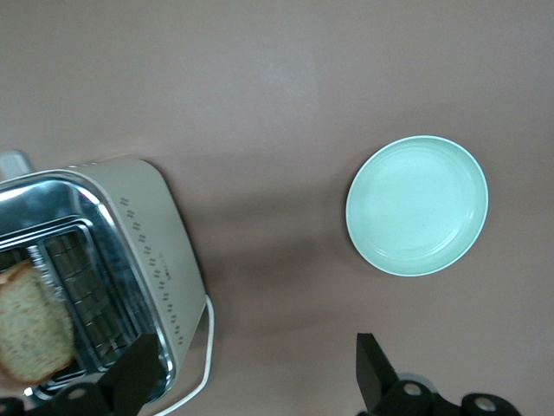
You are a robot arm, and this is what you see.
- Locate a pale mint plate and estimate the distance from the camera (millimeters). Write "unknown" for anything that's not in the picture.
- (416, 205), 478 millimeters
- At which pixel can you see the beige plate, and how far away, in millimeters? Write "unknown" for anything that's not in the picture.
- unknown
